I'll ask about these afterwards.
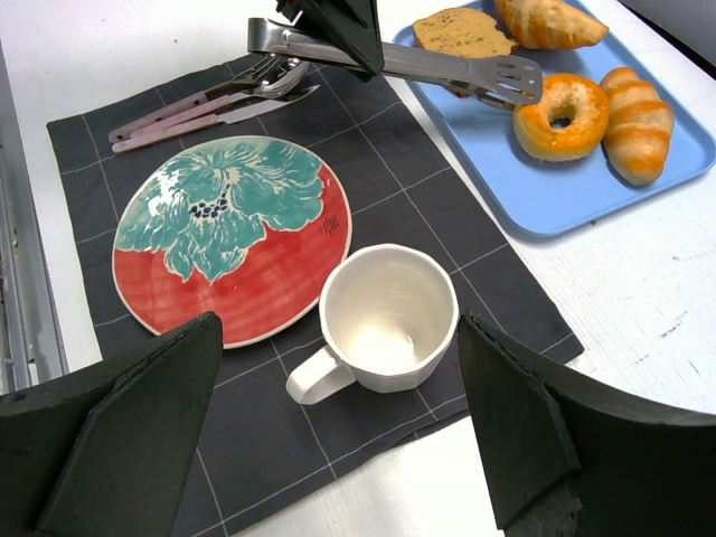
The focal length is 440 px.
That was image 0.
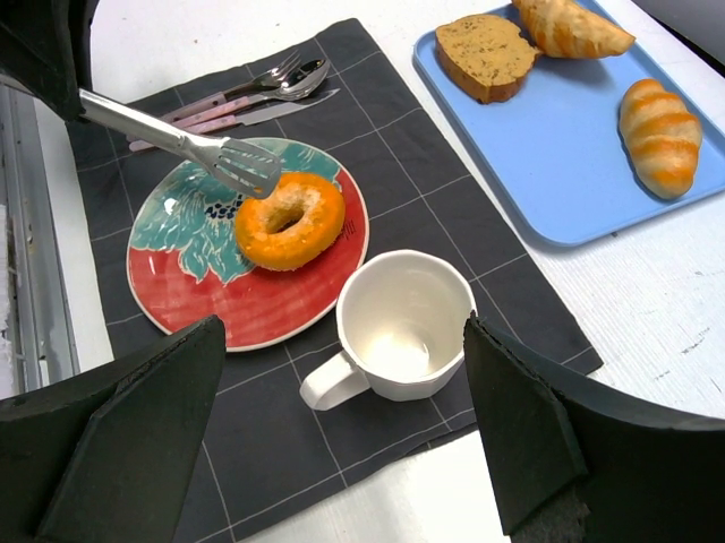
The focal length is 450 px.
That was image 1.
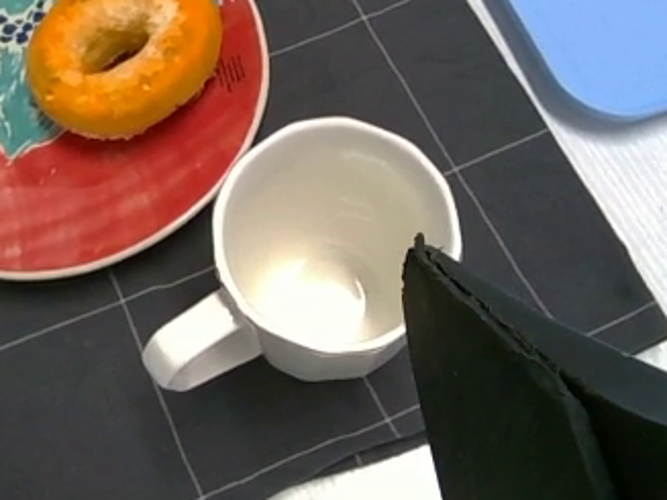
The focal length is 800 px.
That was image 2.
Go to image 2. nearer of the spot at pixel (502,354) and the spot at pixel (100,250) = spot at pixel (502,354)
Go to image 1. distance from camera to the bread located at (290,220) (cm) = 38.9
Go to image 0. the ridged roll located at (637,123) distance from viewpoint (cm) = 39.8
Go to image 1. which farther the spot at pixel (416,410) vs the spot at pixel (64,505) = spot at pixel (416,410)
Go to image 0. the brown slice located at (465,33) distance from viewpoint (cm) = 47.5
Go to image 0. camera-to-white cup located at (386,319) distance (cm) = 34.2
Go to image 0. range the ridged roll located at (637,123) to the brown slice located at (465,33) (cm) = 20.2
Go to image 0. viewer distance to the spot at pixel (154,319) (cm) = 36.8
